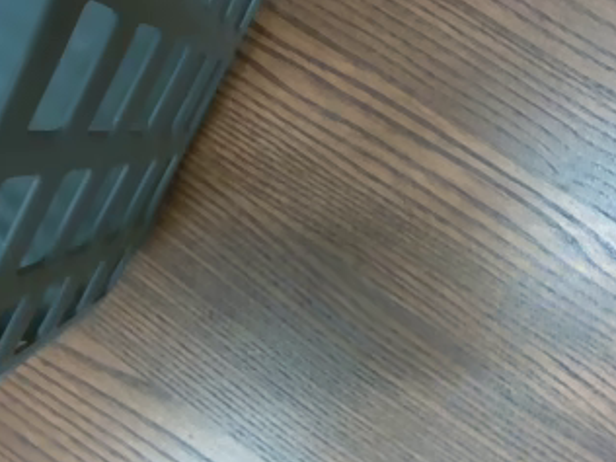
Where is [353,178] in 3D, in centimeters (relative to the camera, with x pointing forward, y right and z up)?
(25.1, 1.8, 2.1)

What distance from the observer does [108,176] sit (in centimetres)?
16.7

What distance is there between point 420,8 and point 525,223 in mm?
91

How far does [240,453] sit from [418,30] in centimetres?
18.9

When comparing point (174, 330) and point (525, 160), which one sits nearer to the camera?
point (525, 160)

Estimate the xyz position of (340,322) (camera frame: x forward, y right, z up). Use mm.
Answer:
(258, 13, -37)

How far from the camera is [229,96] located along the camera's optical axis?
0.26m

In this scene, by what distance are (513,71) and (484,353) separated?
0.357ft

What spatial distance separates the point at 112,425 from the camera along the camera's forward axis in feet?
0.93

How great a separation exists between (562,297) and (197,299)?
0.479 ft

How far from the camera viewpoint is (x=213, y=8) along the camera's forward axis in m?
0.17

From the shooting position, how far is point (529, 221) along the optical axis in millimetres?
240

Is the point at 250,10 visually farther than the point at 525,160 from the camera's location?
No

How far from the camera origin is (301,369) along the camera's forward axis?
26.3 centimetres

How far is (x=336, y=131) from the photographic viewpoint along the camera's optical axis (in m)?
0.25

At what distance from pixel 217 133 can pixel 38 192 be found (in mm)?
132

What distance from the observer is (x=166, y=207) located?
267 millimetres

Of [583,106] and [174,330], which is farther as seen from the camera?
[174,330]

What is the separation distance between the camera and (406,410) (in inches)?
10.09

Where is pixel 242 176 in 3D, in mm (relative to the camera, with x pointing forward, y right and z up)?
(259, -27, 22)

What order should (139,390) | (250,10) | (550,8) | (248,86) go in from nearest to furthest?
(250,10) → (550,8) → (248,86) → (139,390)

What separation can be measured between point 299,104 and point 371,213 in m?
0.05

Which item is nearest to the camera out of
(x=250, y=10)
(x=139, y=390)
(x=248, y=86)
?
(x=250, y=10)
